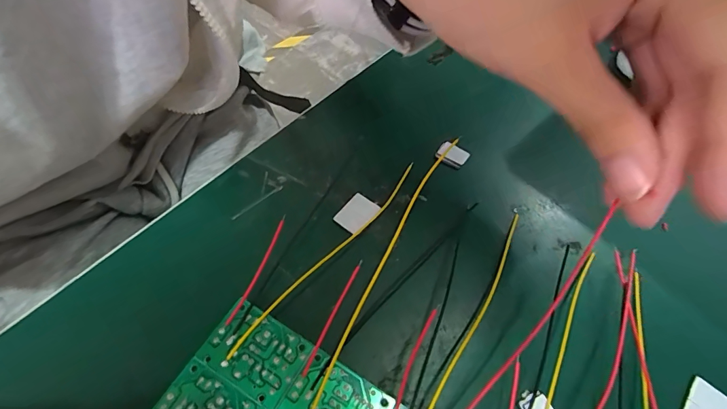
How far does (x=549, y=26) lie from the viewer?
0.118m

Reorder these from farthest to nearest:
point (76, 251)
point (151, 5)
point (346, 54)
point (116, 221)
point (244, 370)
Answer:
point (346, 54) > point (116, 221) > point (76, 251) > point (151, 5) > point (244, 370)

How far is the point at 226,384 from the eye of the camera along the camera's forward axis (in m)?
0.135

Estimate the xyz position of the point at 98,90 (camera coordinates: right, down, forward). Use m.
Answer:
(-0.145, -0.063, 0.212)

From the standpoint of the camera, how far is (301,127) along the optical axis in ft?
0.709

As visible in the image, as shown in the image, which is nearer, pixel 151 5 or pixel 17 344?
pixel 17 344

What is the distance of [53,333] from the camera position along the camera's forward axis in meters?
0.156

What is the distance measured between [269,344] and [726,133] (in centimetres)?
15.2

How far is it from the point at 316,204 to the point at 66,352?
0.382 ft

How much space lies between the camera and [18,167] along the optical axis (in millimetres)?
198

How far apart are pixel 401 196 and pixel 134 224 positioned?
0.223 meters

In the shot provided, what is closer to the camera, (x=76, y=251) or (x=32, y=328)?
(x=32, y=328)

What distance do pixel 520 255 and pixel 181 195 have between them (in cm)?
25.6

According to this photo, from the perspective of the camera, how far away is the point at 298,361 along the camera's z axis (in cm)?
14.1

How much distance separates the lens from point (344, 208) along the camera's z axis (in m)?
0.189

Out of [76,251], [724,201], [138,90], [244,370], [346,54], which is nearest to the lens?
[724,201]

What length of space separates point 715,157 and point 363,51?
131.6 centimetres

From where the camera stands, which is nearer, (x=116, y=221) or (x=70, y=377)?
(x=70, y=377)

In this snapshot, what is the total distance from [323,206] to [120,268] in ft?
0.304

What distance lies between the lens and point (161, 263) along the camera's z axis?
16.8 cm

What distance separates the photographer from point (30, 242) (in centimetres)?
25.2

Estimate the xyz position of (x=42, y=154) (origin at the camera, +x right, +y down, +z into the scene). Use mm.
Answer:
(-168, -26, 203)

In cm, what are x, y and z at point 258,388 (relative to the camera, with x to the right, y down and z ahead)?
(-3.7, 6.4, 13.5)
